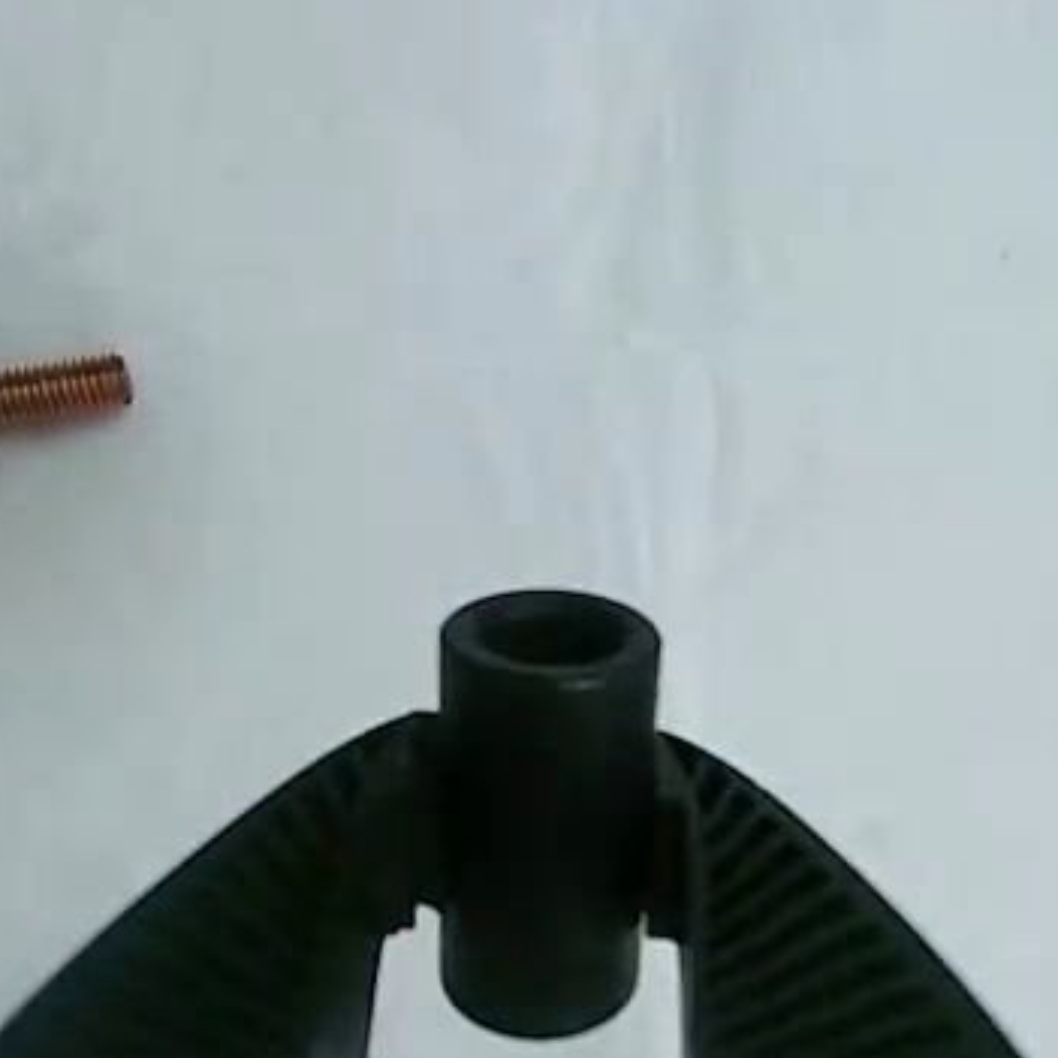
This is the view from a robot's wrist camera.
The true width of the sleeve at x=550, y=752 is 0.019 m.
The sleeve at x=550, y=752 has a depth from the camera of 0.117 m.
